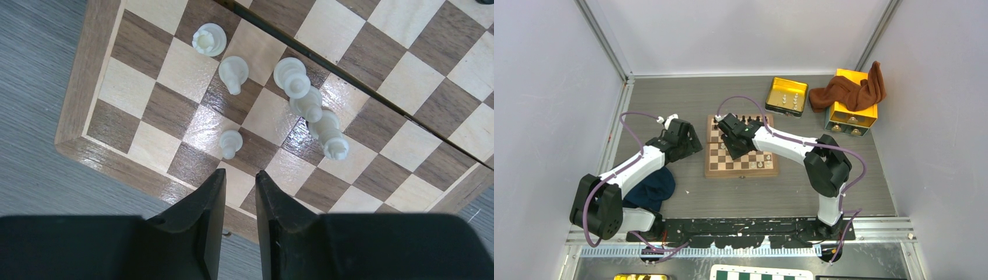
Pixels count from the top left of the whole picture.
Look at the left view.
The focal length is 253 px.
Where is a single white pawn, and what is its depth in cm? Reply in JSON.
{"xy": [231, 142], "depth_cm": 17.2}
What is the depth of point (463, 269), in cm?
3.0
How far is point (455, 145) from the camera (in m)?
0.17
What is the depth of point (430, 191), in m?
0.18
